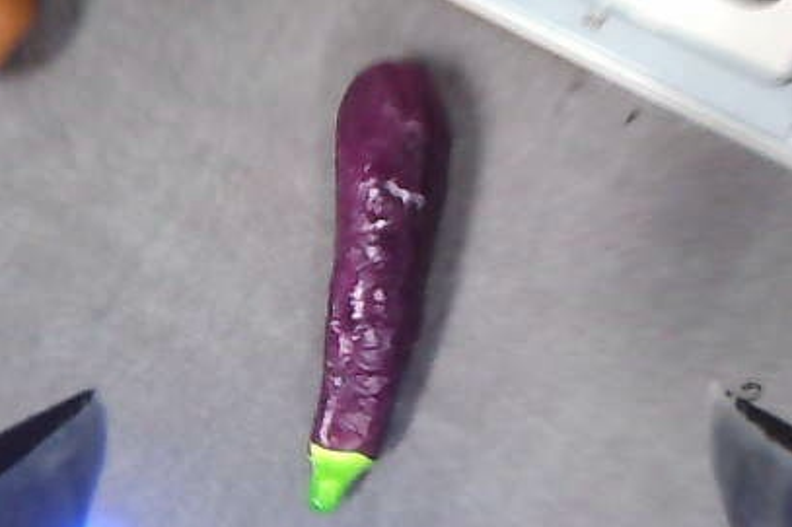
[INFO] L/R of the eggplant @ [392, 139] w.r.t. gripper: Left.
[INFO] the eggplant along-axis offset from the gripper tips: 0.202 metres.
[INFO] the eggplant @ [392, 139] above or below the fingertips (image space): Above.
